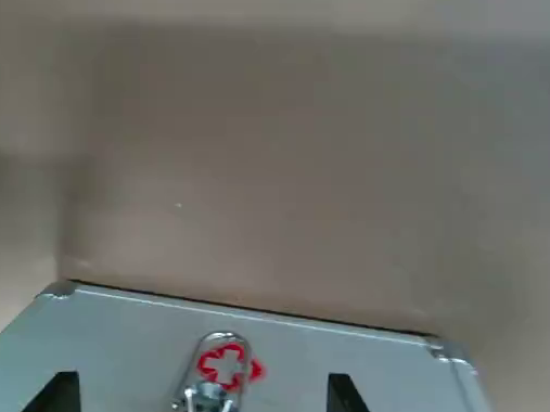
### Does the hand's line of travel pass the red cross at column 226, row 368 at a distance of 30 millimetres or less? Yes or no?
yes

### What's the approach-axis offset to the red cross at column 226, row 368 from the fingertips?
0.038 metres

